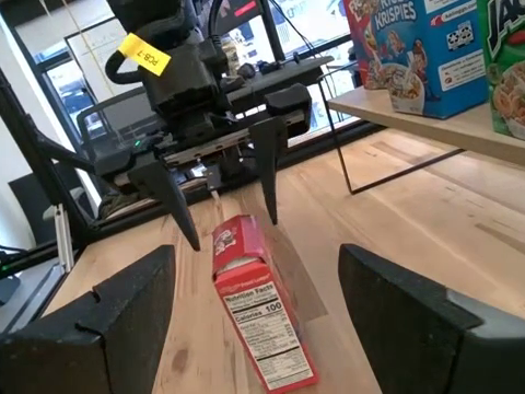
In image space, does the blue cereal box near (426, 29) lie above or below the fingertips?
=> Above
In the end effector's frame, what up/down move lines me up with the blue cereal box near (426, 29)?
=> 7.9 centimeters up
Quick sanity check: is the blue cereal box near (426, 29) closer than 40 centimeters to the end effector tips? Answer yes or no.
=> Yes
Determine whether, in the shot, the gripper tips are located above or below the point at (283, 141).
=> Below
